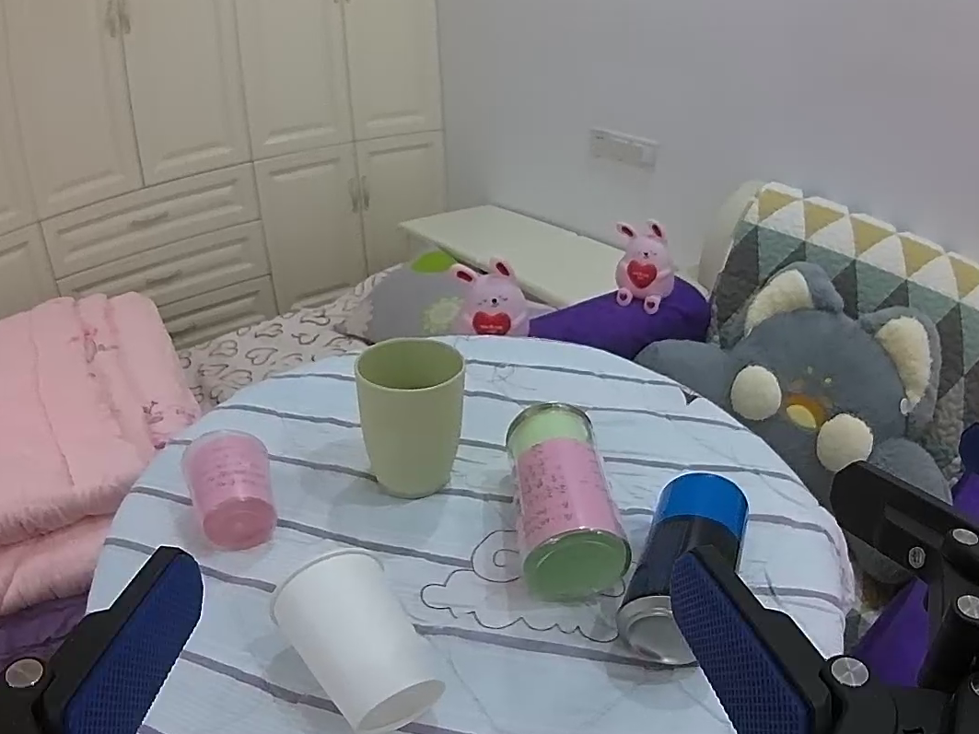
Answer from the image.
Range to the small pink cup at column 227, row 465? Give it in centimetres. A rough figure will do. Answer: Around 38 cm
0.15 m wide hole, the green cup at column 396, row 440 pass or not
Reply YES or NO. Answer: YES
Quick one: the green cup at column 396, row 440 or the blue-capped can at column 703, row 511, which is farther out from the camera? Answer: The green cup
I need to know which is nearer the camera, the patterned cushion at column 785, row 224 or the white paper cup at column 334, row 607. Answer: The white paper cup
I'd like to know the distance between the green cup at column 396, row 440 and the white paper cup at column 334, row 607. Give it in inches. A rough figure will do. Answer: Around 6 in
